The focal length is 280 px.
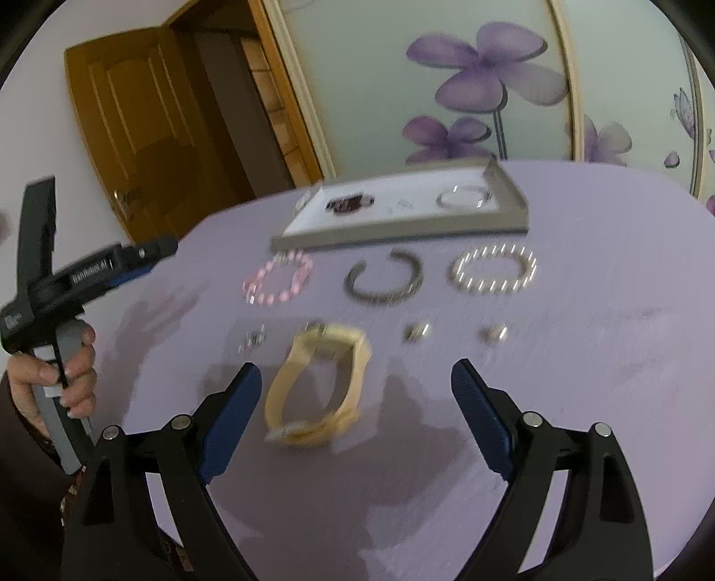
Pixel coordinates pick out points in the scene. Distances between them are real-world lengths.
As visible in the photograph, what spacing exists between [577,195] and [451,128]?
20.33 inches

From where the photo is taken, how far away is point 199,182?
135.6 centimetres

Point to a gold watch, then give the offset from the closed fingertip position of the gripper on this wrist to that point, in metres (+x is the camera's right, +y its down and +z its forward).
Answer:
(317, 389), offset (-0.028, 0.030, 0.047)

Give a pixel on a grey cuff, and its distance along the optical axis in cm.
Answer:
(384, 283), 24.2 cm

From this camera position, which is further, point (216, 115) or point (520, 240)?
point (216, 115)

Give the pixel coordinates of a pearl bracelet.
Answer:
(492, 268)

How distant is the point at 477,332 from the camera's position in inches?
6.88

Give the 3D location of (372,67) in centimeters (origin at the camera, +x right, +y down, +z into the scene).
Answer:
(4.2, -62.0, 58.0)

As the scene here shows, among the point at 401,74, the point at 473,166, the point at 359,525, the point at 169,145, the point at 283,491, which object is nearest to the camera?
the point at 359,525

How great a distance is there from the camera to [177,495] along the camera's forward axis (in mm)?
39

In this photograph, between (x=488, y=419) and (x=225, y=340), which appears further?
(x=225, y=340)

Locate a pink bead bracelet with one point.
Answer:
[277, 283]

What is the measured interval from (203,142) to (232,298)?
1.646 m

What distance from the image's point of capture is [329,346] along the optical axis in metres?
0.171

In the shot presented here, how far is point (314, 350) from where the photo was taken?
0.178m

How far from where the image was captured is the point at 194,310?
0.982 ft

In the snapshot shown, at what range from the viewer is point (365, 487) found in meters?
0.119

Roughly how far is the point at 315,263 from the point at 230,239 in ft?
0.781

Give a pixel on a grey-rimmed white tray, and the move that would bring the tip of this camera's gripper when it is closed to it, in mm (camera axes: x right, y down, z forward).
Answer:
[402, 233], offset (45, -95, 144)

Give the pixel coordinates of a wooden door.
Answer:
(143, 134)

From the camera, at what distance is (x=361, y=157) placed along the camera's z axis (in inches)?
30.91

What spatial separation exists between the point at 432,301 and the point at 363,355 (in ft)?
0.256

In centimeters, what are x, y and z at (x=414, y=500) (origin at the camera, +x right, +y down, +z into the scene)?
(2.9, 10.5, 10.6)
